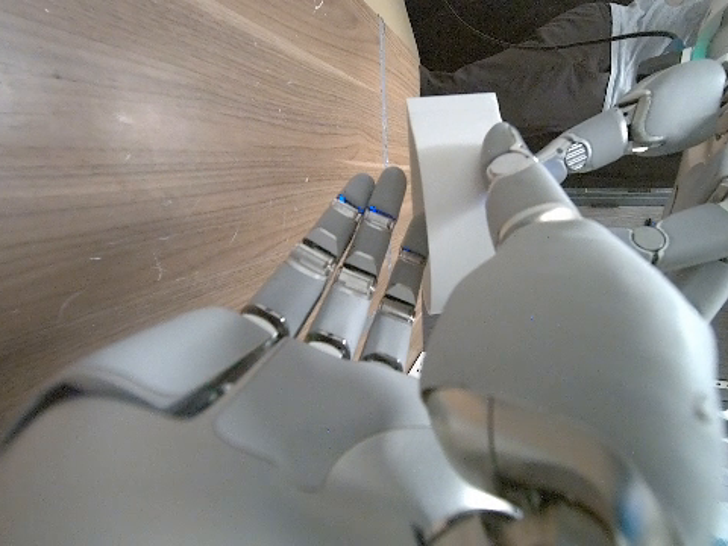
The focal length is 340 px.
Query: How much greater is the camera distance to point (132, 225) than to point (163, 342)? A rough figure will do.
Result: around 184 mm
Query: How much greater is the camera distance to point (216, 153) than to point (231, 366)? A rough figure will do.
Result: around 241 mm
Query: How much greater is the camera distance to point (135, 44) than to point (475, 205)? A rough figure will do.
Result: around 134 mm
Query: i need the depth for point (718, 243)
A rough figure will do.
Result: around 123 mm
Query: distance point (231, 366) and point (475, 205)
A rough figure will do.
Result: around 92 mm
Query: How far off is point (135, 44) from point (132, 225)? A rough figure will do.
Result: around 111 mm
